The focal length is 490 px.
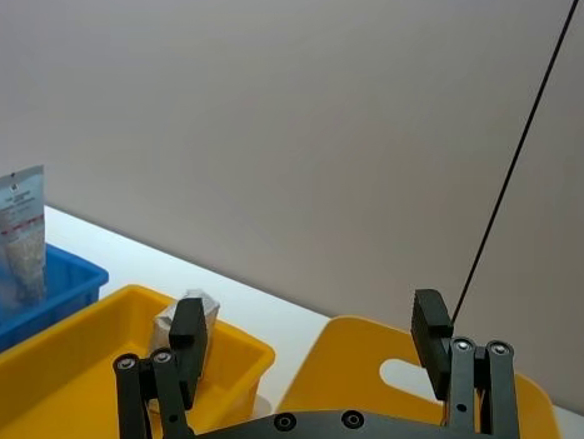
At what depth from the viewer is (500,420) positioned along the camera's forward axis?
13.0 centimetres

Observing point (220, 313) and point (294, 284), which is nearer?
point (220, 313)

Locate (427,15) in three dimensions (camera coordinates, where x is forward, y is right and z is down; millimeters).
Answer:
(516, 141, -212)

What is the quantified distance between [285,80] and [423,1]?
6.89 inches

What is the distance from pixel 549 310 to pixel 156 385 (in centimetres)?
55.1

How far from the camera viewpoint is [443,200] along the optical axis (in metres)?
0.58

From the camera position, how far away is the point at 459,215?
0.57 metres

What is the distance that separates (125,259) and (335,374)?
1.190ft

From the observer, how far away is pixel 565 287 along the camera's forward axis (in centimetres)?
55.6

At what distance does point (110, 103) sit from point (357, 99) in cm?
35.4

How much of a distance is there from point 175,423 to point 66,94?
696mm

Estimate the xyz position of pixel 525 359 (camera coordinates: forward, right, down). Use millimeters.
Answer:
(606, 291, 175)

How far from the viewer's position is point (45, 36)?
0.69 metres

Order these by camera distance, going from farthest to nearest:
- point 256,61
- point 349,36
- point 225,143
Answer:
point 225,143, point 256,61, point 349,36

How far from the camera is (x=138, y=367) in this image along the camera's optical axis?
150mm

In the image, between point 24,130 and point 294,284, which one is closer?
point 294,284

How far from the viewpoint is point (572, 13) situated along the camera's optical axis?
0.47m

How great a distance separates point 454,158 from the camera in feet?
1.82

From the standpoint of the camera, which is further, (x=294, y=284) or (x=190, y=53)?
(x=294, y=284)

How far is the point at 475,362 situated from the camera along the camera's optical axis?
15.0 cm

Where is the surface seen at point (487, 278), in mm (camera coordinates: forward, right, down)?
(589, 234, 71)

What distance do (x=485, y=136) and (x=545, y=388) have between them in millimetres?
330

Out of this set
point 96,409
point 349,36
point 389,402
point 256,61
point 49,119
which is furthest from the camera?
point 49,119
